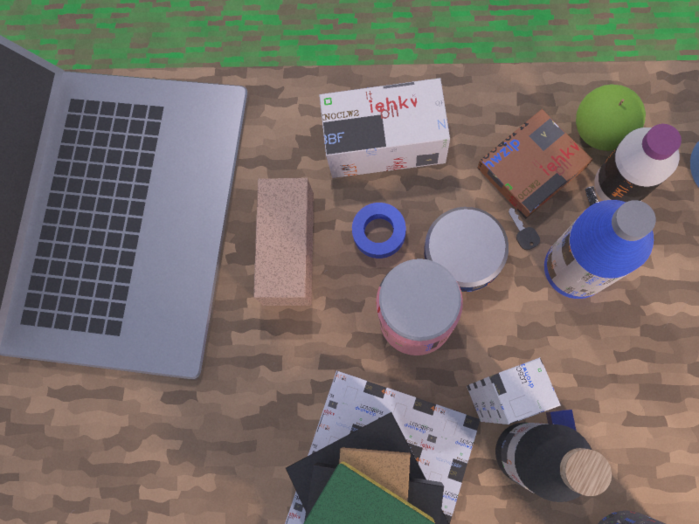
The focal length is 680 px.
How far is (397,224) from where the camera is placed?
2.369ft

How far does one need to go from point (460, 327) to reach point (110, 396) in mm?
377

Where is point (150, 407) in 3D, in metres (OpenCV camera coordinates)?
(-0.209, 0.153, 0.717)

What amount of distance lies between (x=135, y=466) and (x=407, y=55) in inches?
43.00

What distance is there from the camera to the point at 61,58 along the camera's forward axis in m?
1.56

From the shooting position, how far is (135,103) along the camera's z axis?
782 millimetres

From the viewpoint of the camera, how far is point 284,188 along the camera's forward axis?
703 millimetres

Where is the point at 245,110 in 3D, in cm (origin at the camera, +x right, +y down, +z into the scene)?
(-11.8, -17.3, 77.9)

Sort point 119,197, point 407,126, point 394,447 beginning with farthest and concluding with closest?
point 119,197 → point 407,126 → point 394,447

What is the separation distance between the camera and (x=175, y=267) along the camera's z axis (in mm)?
736

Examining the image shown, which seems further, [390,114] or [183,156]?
[183,156]

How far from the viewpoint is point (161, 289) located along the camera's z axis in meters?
0.73

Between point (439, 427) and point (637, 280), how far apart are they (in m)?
0.26

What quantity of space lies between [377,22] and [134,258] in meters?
0.99

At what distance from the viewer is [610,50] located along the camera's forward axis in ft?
4.82

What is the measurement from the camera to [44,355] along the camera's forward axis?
72.5 cm

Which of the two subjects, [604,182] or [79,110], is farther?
[79,110]

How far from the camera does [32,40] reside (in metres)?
1.57

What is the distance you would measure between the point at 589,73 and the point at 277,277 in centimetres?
41.6

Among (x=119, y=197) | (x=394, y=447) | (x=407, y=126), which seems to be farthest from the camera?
(x=119, y=197)

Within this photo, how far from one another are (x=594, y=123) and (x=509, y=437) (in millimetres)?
327

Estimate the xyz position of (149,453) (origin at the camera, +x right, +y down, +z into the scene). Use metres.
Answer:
(-0.207, 0.198, 0.707)
